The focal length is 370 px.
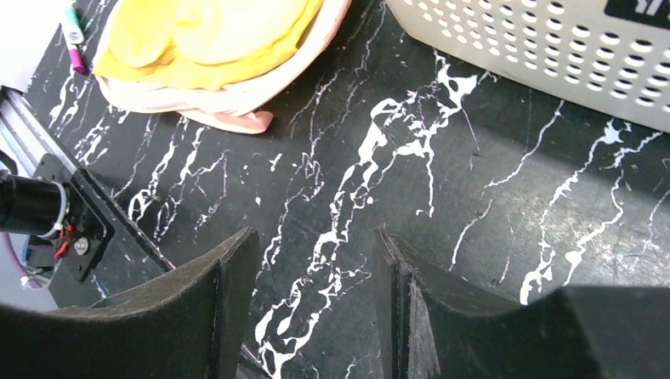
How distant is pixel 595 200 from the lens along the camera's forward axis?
194 millimetres

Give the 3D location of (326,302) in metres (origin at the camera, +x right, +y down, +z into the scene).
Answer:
(-0.006, 0.078, 0.254)

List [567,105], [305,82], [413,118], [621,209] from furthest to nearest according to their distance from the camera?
1. [305,82]
2. [413,118]
3. [567,105]
4. [621,209]

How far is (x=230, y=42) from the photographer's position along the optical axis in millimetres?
296

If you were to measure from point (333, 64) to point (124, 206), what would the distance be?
26.5cm

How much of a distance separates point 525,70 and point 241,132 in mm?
225

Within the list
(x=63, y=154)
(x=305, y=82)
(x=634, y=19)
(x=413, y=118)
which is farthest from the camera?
(x=63, y=154)

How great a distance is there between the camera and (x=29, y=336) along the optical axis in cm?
3.8

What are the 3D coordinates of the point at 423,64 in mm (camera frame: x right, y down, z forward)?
(62, -88, 258)

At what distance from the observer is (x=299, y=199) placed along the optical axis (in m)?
0.283

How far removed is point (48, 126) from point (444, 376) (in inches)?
24.38

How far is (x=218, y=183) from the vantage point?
1.070 ft

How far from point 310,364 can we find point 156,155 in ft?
0.856

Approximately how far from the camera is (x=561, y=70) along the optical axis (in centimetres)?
17.6

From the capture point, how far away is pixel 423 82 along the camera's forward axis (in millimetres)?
255

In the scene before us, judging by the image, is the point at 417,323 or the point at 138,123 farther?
the point at 138,123

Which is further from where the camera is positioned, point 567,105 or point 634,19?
point 567,105

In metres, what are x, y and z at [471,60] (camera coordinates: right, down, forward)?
(0.084, -0.079, 0.227)

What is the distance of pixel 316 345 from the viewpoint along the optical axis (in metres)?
0.251

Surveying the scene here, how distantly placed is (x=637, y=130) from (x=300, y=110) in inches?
8.60

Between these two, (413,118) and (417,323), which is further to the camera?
(413,118)

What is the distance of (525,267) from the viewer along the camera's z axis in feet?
0.666

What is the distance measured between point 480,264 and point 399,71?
144mm
